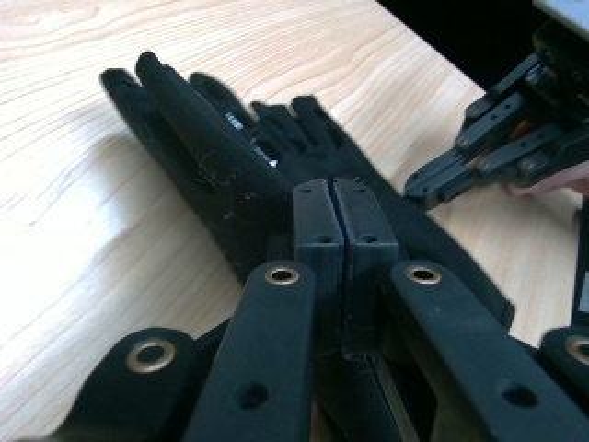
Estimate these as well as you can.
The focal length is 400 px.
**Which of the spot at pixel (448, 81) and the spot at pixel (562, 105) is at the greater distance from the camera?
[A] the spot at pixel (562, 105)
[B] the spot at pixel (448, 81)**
[B] the spot at pixel (448, 81)

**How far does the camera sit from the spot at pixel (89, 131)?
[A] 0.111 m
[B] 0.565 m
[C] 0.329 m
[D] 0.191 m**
[D] 0.191 m

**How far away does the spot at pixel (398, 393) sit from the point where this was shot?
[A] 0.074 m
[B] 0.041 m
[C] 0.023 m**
[A] 0.074 m

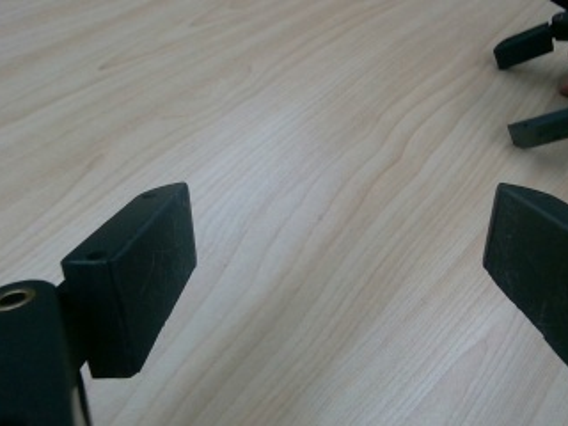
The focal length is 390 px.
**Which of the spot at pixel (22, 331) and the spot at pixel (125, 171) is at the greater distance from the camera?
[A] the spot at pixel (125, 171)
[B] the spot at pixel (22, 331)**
[A] the spot at pixel (125, 171)

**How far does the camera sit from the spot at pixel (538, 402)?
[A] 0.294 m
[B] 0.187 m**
[B] 0.187 m

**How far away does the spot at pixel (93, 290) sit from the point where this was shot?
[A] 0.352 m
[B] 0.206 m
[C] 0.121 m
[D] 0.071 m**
[D] 0.071 m

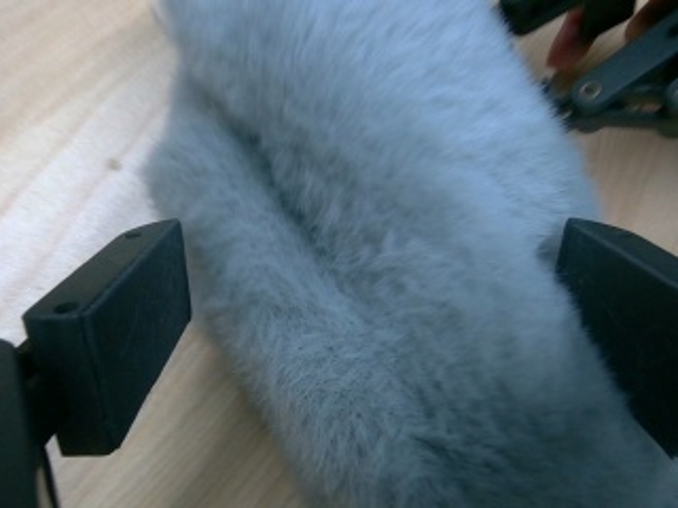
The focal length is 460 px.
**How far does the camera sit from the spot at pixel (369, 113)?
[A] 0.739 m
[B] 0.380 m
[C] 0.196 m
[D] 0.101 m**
[D] 0.101 m

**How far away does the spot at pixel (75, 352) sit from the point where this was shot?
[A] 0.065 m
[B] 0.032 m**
[A] 0.065 m

